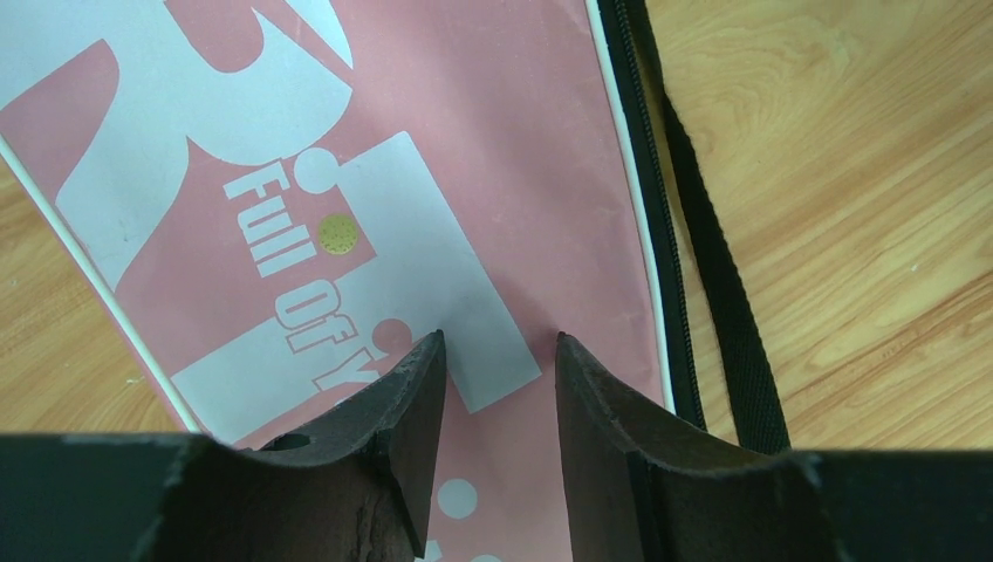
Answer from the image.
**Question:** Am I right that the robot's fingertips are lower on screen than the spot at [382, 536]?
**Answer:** No.

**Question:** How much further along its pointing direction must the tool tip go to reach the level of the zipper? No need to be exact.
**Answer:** Approx. 0.09 meters.

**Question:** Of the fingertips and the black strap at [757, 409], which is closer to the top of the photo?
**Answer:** The fingertips.

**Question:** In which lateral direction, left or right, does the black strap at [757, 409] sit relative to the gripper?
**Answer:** Right.

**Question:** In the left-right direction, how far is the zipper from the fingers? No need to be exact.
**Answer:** 0.04 meters to the right.

